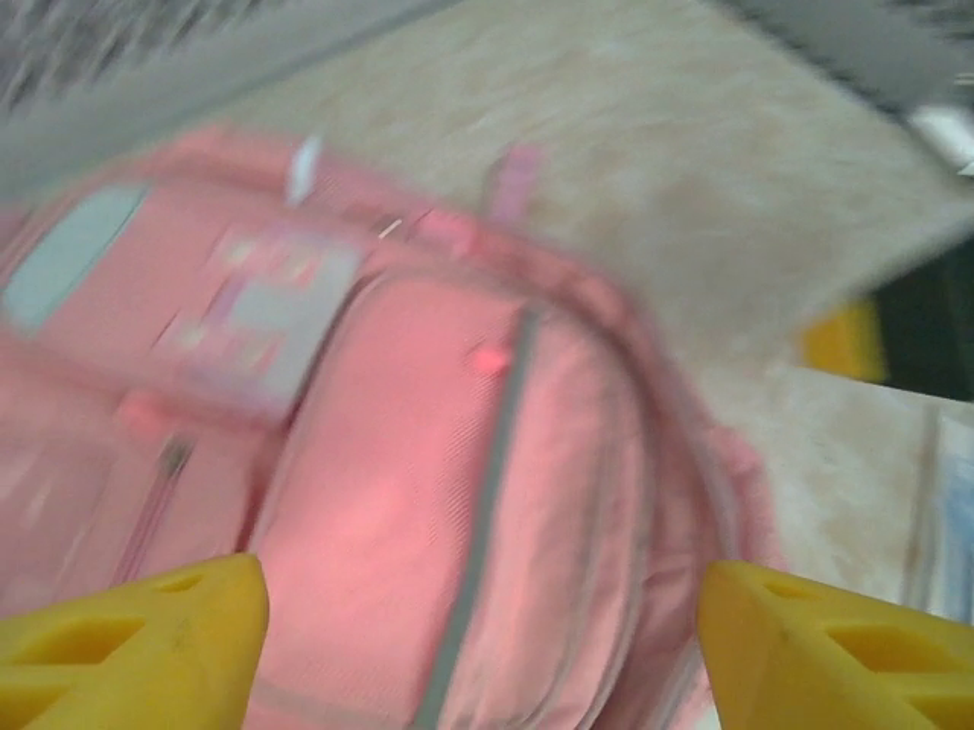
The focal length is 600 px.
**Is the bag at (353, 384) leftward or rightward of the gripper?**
Left

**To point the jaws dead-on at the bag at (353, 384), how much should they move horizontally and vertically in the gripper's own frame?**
64mm to the left, 66mm down

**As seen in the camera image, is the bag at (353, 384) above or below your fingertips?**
Above

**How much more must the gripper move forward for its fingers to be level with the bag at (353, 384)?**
~196mm

